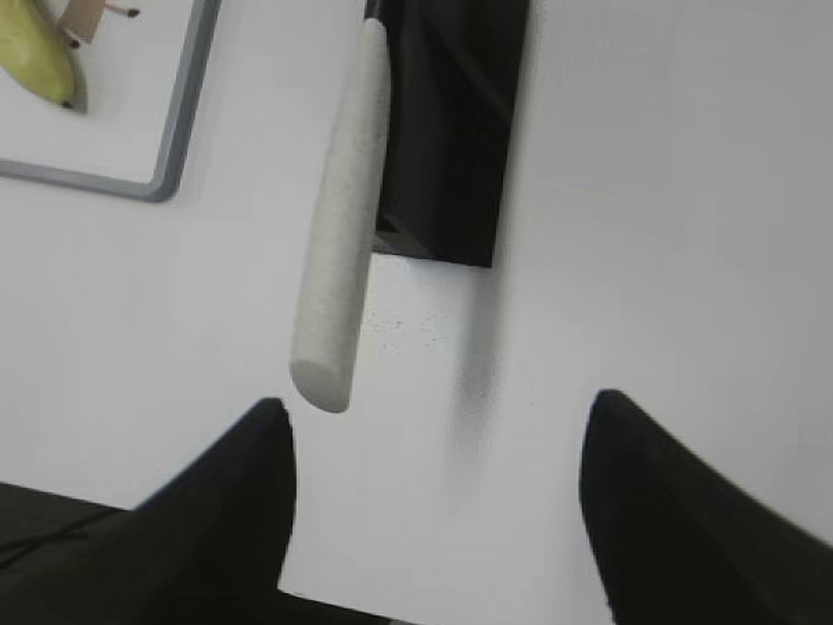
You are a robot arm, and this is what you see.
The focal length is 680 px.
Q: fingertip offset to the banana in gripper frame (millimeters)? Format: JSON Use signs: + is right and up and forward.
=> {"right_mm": -215, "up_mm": 42, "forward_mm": 303}
